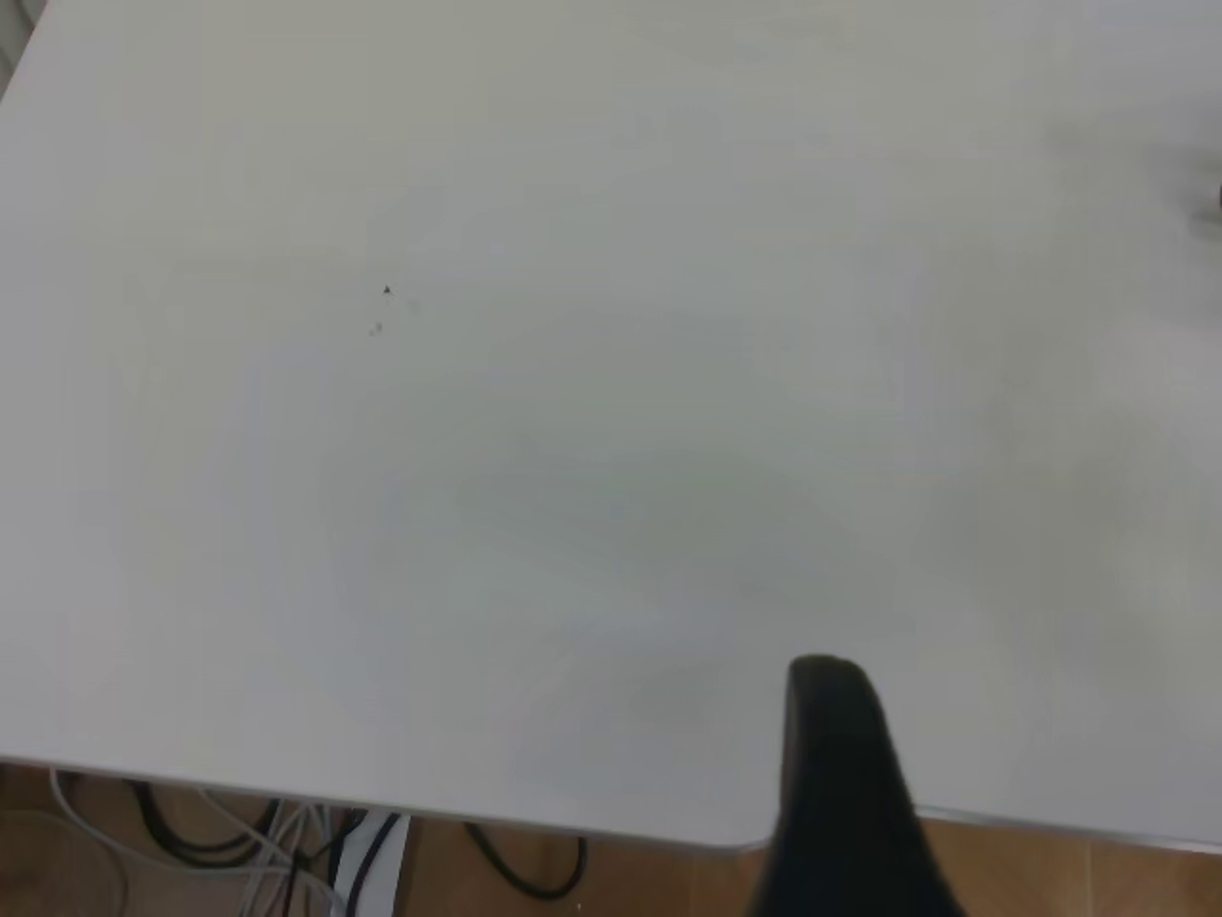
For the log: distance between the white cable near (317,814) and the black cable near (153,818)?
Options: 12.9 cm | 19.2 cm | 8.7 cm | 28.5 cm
19.2 cm
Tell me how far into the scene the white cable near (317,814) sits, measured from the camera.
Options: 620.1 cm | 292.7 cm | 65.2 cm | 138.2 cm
138.2 cm
